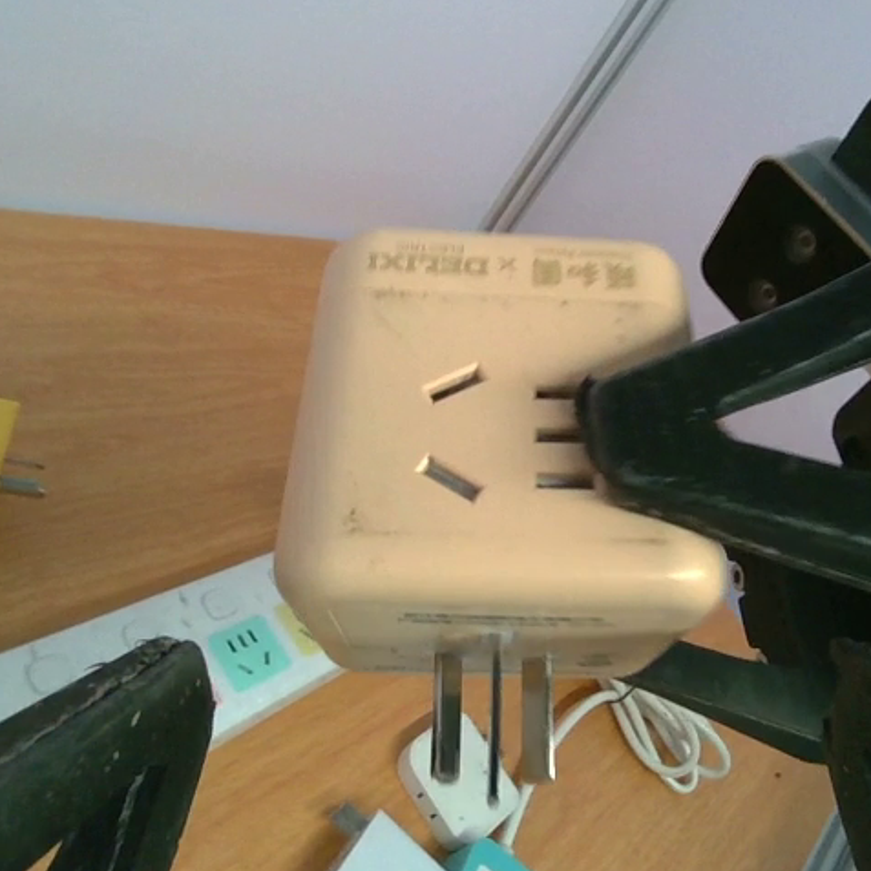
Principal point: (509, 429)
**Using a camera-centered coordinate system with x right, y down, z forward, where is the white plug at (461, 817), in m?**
(-0.026, 0.211, 0.387)

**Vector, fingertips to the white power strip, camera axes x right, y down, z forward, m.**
(-0.127, 0.087, 0.274)

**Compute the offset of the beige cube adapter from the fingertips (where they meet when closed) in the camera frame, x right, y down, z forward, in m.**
(-0.008, -0.022, -0.008)

